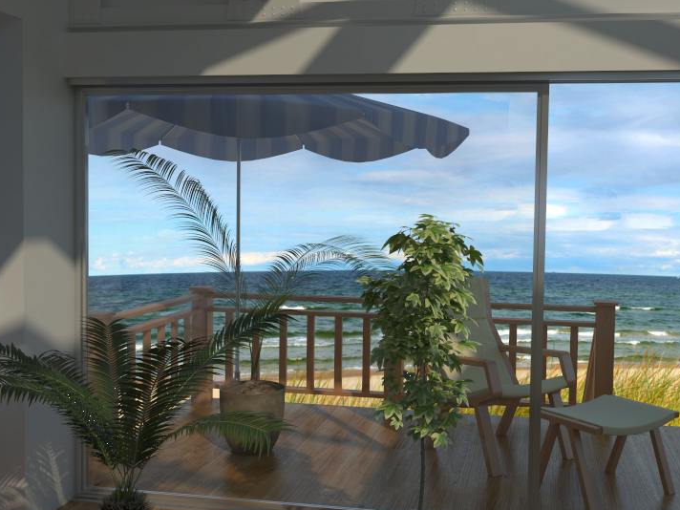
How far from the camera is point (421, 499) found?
10.3ft

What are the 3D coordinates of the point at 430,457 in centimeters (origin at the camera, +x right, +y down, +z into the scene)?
(40, 91, 378)

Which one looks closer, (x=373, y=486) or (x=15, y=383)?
(x=15, y=383)

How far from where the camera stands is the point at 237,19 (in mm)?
3790

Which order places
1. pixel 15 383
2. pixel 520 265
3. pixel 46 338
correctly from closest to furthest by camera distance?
pixel 15 383, pixel 520 265, pixel 46 338

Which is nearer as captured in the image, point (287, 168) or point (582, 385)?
point (287, 168)

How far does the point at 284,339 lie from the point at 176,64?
4.37ft

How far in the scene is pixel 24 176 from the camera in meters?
3.70

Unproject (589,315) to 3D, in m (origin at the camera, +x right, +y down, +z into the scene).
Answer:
(2.96, 0.72, 9.89)

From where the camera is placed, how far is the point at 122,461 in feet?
9.84

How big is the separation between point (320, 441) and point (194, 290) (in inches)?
35.9

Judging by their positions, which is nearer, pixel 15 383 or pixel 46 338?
pixel 15 383

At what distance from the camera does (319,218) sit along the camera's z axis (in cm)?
384

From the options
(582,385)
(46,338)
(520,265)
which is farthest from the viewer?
(582,385)

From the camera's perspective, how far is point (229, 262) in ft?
13.0

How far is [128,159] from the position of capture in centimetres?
404

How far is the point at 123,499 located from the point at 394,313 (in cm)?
115

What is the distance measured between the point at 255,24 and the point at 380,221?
3.40 ft

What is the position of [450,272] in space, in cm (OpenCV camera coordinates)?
(41, 7, 312)

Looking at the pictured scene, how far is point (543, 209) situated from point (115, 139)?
202cm

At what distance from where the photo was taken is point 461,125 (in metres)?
3.66

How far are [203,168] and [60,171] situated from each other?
25.8 inches

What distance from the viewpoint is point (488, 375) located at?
12.1 feet
